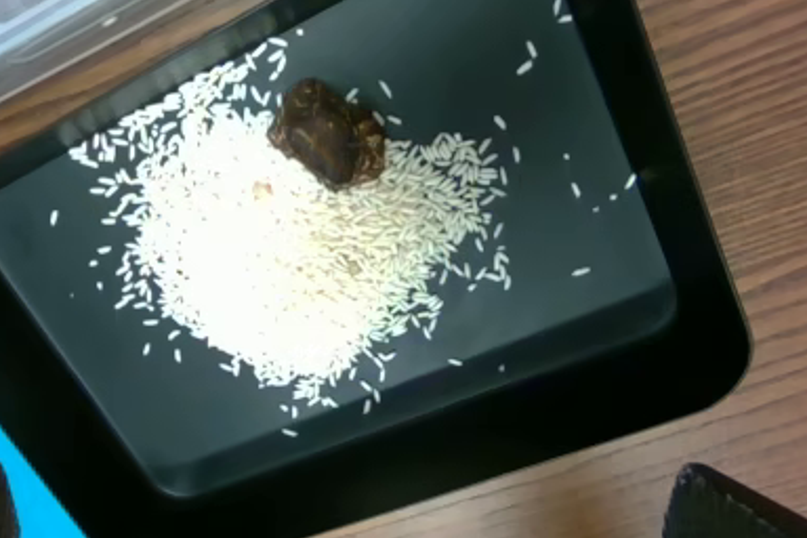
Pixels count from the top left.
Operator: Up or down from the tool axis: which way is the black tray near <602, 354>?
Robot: down
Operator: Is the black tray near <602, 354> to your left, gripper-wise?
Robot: nope
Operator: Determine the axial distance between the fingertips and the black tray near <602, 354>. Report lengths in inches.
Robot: about 6.4 inches
